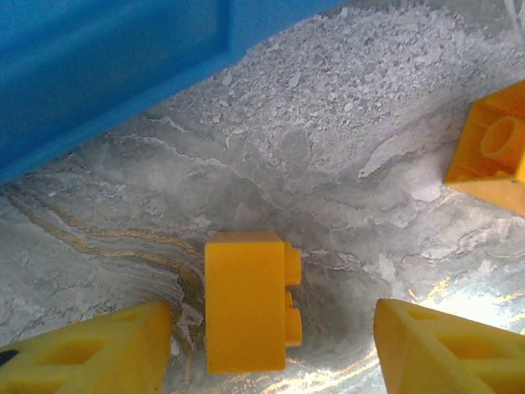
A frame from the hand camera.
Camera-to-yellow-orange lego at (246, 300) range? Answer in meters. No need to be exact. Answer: 0.08m.
